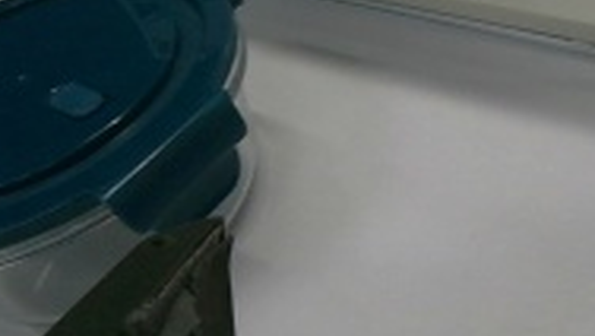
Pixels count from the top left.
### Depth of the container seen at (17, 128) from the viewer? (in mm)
235 mm

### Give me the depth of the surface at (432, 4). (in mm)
325 mm

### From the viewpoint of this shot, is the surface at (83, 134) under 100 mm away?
nope

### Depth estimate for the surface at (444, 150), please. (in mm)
268 mm

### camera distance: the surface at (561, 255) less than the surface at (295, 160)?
yep

